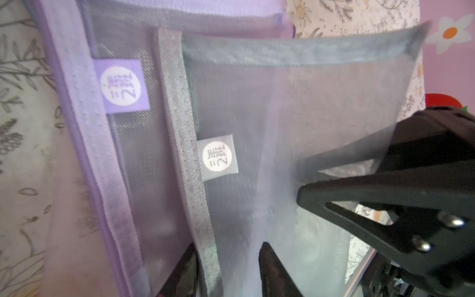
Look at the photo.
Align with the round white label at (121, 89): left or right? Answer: left
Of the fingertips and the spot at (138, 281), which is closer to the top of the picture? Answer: The fingertips.
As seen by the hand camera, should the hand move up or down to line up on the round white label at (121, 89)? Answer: up
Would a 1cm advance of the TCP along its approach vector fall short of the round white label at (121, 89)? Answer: Yep.
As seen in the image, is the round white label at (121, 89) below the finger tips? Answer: Nope.
